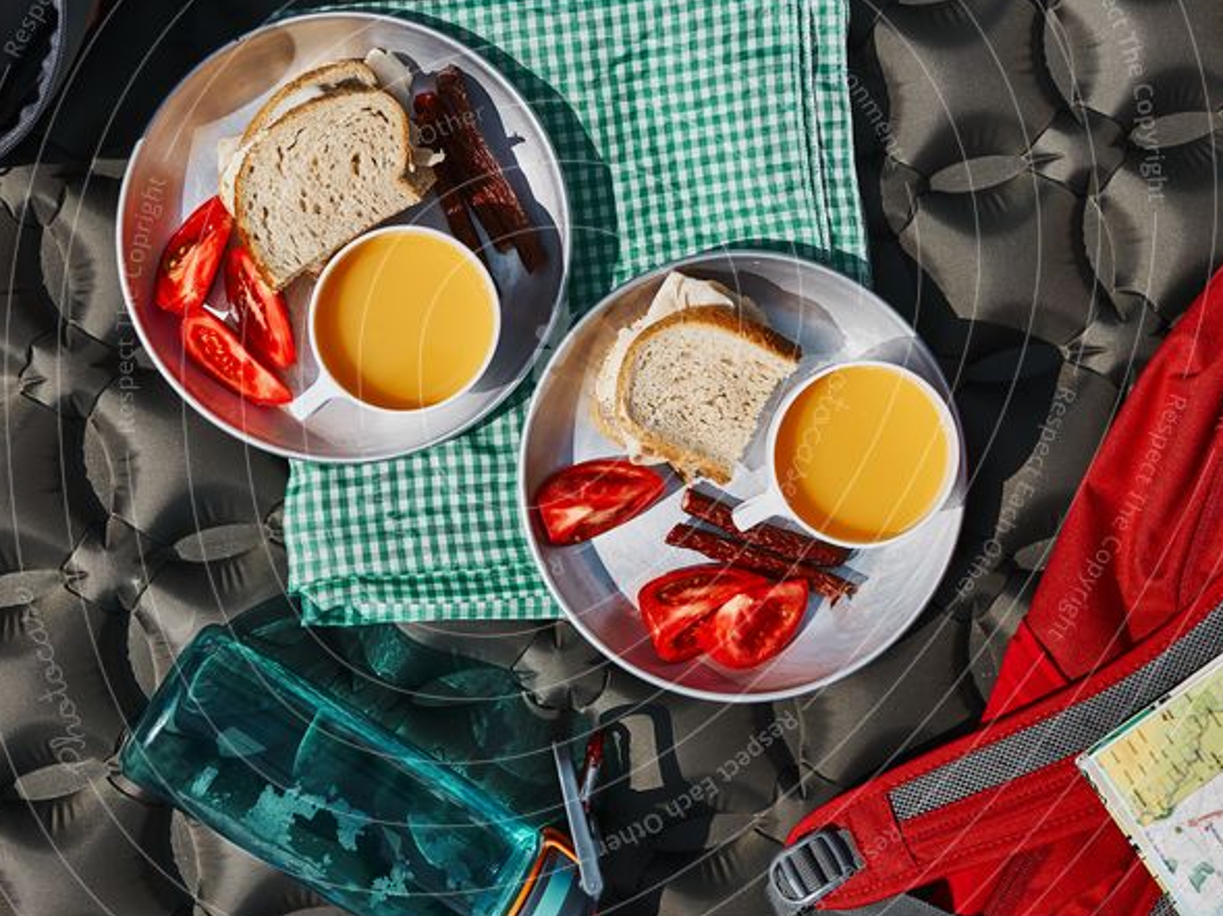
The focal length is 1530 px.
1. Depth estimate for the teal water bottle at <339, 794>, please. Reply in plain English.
The distance from the camera to the teal water bottle at <339, 794> is 0.749 m.
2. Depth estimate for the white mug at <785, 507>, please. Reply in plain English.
The distance from the camera to the white mug at <785, 507> is 0.720 m.
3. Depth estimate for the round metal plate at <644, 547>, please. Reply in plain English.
The distance from the camera to the round metal plate at <644, 547> is 0.733 m.
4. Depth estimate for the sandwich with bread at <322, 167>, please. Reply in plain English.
The distance from the camera to the sandwich with bread at <322, 167> is 0.706 m.
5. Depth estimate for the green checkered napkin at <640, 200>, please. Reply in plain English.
The distance from the camera to the green checkered napkin at <640, 200> is 0.732 m.
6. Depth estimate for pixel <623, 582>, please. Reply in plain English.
The distance from the camera to pixel <623, 582> is 0.731 m.
